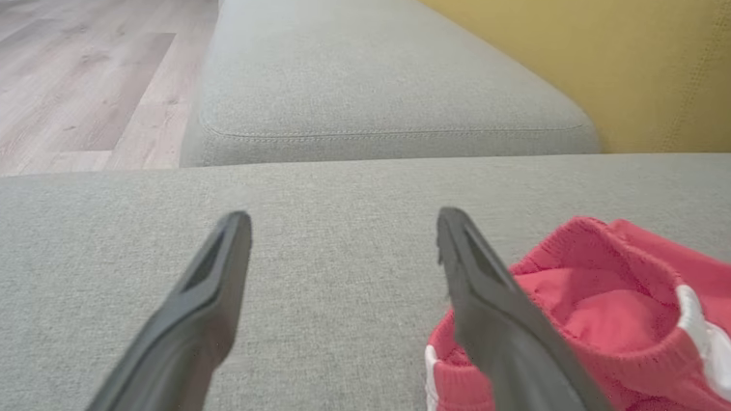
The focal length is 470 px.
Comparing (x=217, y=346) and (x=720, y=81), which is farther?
(x=720, y=81)

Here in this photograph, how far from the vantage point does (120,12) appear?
246.5 cm

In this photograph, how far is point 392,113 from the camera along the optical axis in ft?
1.949

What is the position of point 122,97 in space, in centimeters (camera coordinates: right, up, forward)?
(-78.7, 34.8, 146.4)

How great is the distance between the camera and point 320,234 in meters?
0.314

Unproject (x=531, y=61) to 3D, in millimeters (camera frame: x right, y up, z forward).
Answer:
(307, 269, 878)

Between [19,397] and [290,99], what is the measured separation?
1.481 ft

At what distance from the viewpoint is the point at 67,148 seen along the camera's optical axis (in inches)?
45.92

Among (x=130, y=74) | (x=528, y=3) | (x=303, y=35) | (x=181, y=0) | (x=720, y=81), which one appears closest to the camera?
(x=720, y=81)

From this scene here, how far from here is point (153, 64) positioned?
1.770 metres

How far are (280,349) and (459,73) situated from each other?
0.558 metres

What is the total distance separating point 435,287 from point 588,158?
0.267 meters

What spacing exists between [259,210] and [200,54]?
5.991ft

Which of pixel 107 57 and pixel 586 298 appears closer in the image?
pixel 586 298

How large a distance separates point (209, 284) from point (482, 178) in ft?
1.136

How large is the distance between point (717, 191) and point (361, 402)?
1.218 feet

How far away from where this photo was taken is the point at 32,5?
2.531 m

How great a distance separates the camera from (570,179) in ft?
1.346

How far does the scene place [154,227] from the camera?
1.035 ft

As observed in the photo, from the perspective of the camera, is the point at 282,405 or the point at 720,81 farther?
the point at 720,81

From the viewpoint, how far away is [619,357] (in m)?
0.176

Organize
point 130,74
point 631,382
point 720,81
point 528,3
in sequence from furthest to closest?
1. point 130,74
2. point 528,3
3. point 720,81
4. point 631,382

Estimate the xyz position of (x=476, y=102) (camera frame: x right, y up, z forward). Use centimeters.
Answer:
(14.7, 13.7, 63.0)
